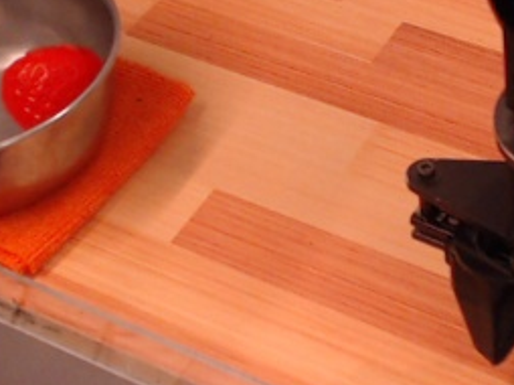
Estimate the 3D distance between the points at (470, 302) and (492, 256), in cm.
2.0
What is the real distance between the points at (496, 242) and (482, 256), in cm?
0.8
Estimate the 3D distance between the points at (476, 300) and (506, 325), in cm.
2.3
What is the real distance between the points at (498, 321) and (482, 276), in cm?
2.6
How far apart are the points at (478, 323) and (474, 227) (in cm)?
3.7
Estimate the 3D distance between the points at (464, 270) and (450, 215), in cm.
2.0
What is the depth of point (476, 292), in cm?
36.9
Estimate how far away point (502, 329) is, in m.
0.388
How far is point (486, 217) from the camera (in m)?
0.351
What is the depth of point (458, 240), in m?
0.364
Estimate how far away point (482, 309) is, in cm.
37.4
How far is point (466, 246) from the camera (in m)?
0.363
